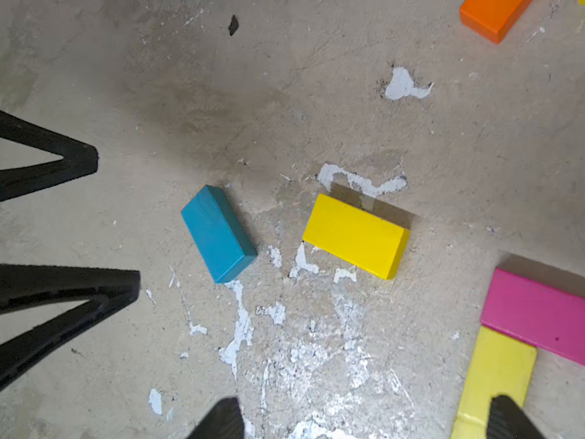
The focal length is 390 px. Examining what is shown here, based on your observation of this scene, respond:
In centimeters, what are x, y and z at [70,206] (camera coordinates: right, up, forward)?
(-19.1, 1.2, 38.9)

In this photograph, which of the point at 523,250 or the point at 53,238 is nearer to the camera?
the point at 523,250

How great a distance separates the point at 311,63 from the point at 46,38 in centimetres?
31.2

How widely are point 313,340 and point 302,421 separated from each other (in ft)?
0.15

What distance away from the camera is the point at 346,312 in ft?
0.81

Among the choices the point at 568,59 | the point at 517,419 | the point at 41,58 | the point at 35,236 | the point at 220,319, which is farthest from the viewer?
the point at 41,58

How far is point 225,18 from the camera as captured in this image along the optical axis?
0.32m

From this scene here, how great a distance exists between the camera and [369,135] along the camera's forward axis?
0.25 meters

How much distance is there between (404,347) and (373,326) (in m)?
0.02

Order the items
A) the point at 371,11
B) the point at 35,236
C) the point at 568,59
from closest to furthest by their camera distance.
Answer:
1. the point at 568,59
2. the point at 371,11
3. the point at 35,236

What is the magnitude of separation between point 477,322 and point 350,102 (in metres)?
0.15

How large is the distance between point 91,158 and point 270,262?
0.12 m

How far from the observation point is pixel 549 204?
193 mm

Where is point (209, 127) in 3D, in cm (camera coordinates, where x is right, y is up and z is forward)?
(-6.1, 6.7, 31.8)

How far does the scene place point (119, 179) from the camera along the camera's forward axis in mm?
362

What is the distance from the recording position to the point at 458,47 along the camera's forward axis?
226 mm

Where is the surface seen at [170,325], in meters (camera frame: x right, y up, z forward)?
(-0.086, -0.072, 0.317)

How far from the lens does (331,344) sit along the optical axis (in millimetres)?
250

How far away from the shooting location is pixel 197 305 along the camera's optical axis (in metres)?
0.30

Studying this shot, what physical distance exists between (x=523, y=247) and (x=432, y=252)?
0.164 ft

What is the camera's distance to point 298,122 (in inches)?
10.94

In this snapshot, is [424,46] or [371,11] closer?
[424,46]
